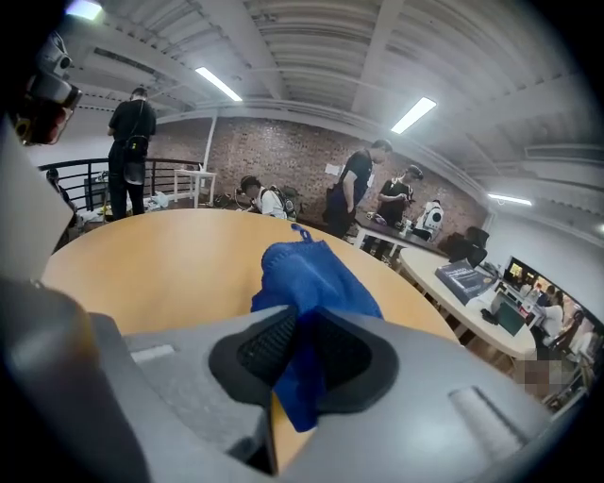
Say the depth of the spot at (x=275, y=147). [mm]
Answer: 2939
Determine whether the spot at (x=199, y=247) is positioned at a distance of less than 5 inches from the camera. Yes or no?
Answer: No
